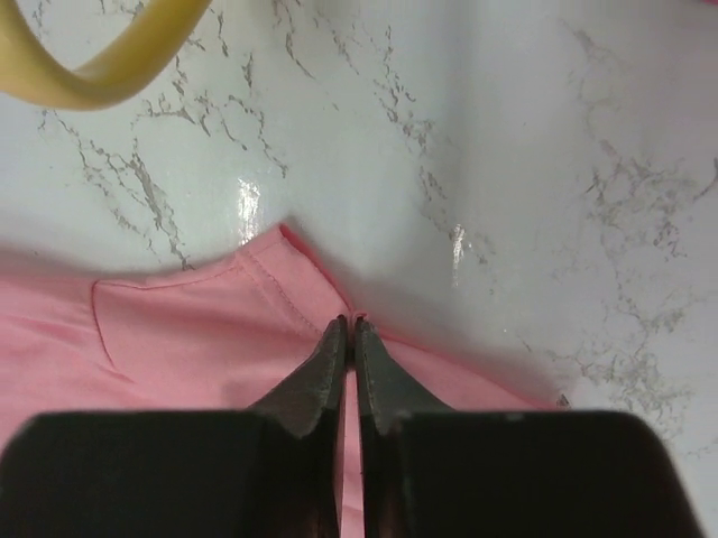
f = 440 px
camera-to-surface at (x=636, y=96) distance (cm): 13
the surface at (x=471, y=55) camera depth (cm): 14
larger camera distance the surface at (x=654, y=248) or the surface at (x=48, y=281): surface at (x=48, y=281)
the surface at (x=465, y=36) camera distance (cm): 13
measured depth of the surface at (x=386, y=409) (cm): 8
